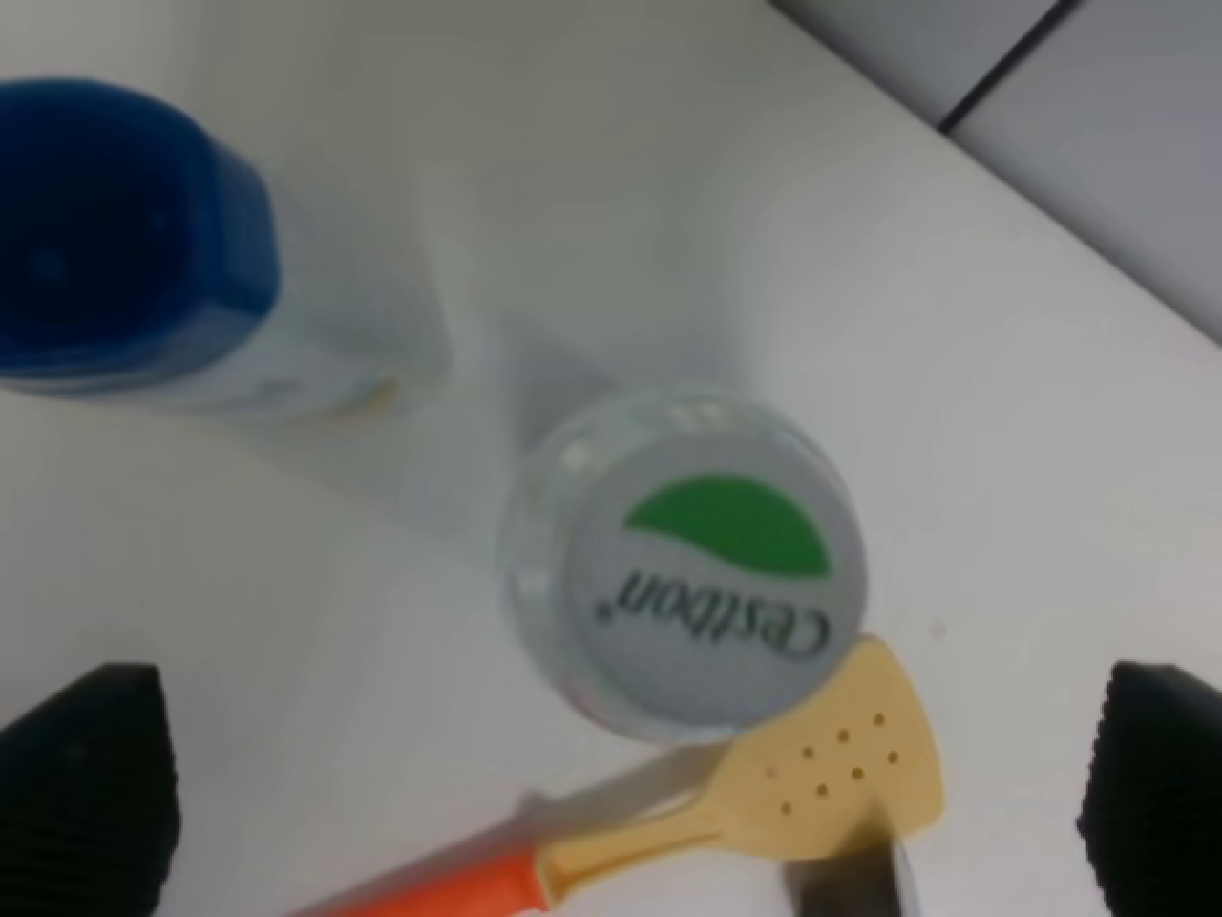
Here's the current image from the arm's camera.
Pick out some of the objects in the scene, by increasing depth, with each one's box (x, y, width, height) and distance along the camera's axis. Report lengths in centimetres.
1. clear plastic water bottle: [0, 80, 443, 340]; 12.6 cm
2. yellow toy spatula: [338, 638, 605, 279]; 27.6 cm

